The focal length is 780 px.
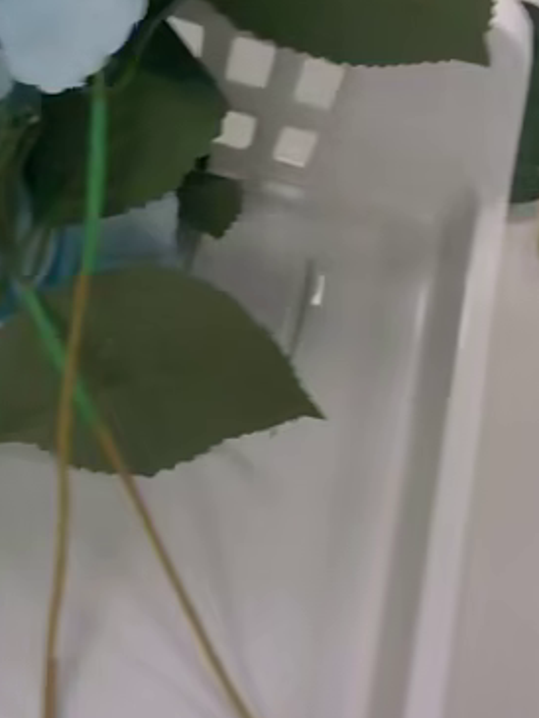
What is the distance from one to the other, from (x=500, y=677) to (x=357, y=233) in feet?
0.587

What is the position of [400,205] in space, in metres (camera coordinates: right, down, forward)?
(0.054, -0.064, 0.315)

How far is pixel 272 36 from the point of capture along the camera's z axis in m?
0.239

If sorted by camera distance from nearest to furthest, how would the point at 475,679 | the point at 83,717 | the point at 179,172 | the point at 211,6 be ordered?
the point at 179,172 < the point at 211,6 < the point at 83,717 < the point at 475,679

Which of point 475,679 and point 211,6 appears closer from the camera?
point 211,6

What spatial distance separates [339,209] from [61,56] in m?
0.197

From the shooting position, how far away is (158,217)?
23.7 centimetres

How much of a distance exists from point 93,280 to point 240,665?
0.474 feet

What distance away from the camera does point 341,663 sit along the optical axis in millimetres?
278

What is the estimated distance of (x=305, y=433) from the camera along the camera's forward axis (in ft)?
0.972

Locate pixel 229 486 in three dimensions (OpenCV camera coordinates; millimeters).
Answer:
(-14, 46, 287)

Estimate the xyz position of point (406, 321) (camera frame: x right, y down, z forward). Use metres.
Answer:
(0.055, -0.016, 0.312)

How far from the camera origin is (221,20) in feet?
0.793

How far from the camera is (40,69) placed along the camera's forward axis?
0.135 meters

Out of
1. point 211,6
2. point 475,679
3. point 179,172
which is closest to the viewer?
point 179,172

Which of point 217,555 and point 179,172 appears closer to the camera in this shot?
point 179,172

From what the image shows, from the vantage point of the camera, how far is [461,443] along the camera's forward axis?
0.274m

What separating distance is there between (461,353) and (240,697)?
5.53 inches

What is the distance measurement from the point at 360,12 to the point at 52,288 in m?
0.123

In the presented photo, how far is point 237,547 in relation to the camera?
0.283 m

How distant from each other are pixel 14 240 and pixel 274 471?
0.130m

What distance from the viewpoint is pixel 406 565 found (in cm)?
27.8

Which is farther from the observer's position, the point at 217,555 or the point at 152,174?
the point at 217,555
